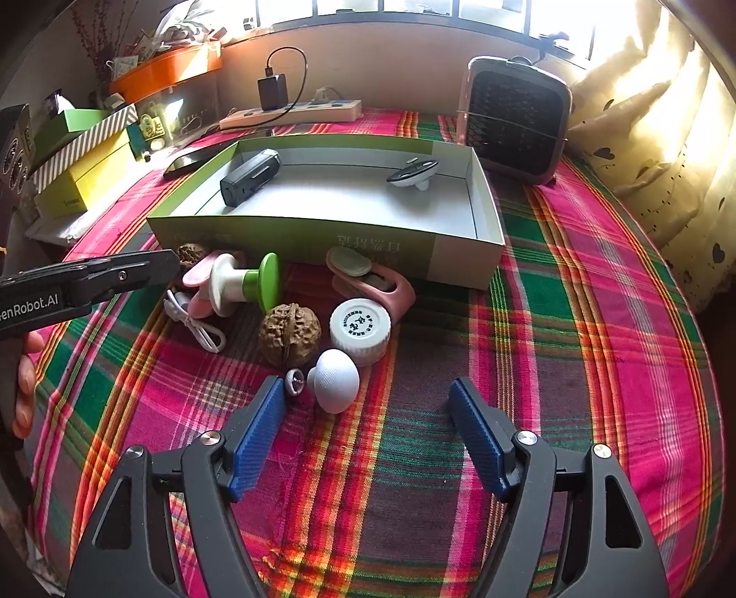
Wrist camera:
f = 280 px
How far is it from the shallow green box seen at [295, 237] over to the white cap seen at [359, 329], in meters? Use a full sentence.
Measured in 3D, the distance from the shallow green box seen at [295, 237] to the white cap seen at [359, 329] is 0.067 meters.
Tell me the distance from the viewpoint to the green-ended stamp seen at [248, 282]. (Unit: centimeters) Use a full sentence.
Relative to the camera, the green-ended stamp seen at [248, 282] sits at a depth of 12.9 centimeters.
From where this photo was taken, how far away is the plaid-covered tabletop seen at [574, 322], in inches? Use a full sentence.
In camera coordinates, the plaid-covered tabletop seen at [574, 322] has a depth of 5.6 inches.
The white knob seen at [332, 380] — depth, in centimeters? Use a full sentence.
Along the camera's viewing axis, the white knob seen at [332, 380] is 10.2 centimeters out.
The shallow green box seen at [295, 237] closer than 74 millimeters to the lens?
no
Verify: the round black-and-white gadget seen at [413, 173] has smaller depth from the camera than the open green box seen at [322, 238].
no
